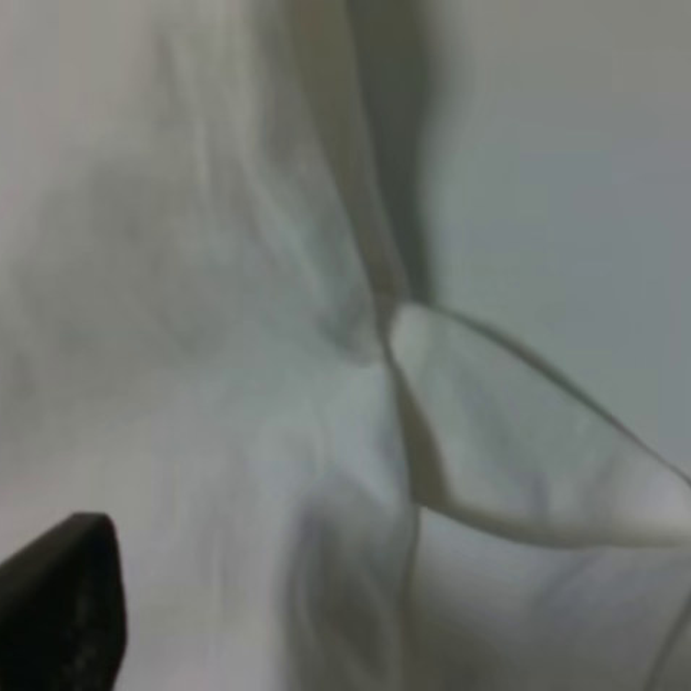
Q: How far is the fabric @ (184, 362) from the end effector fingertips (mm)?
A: ~83 millimetres
